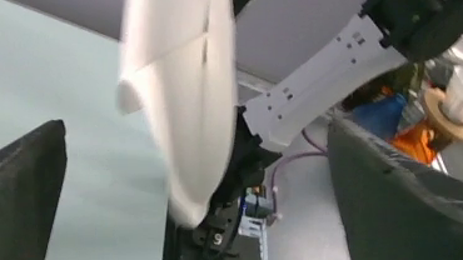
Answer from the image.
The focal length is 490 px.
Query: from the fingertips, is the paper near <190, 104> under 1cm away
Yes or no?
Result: no
